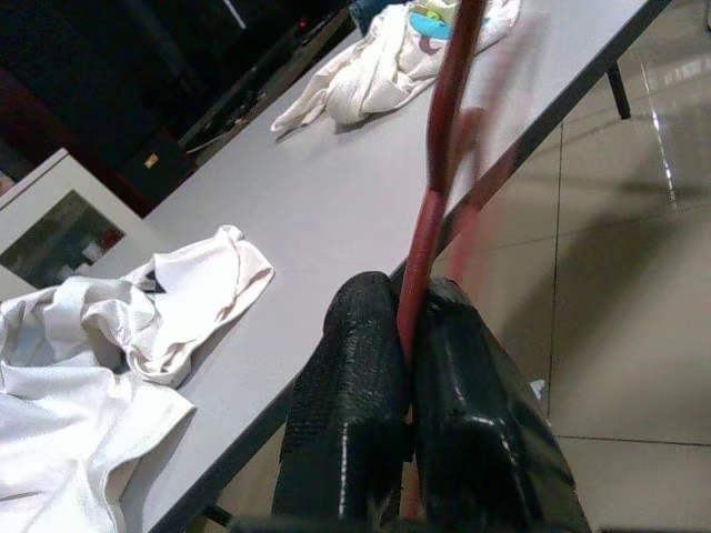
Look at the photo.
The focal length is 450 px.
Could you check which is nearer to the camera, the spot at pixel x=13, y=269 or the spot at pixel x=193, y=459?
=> the spot at pixel x=193, y=459
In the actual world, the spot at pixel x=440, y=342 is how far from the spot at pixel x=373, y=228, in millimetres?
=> 263 mm
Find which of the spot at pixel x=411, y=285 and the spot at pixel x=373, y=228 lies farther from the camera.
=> the spot at pixel x=373, y=228
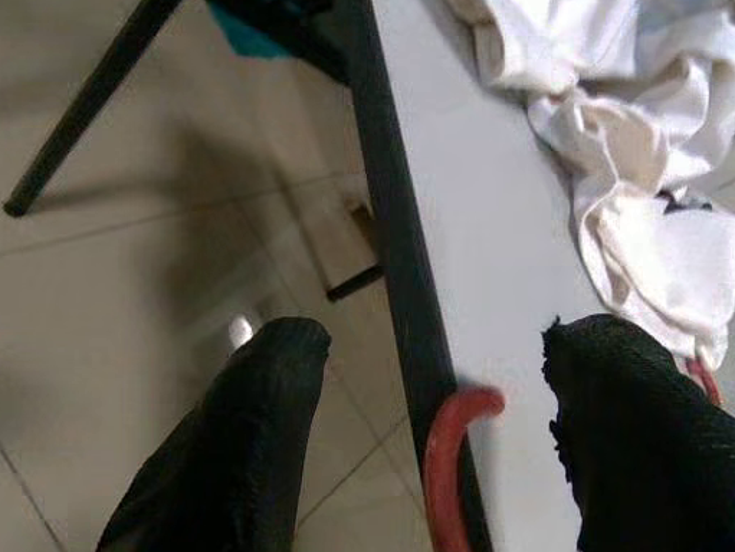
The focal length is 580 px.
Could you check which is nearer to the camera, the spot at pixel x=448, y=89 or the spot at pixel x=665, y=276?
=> the spot at pixel x=448, y=89
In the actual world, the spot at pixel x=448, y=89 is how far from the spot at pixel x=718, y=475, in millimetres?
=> 190 mm
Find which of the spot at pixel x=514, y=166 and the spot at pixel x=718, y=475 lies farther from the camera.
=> the spot at pixel x=514, y=166
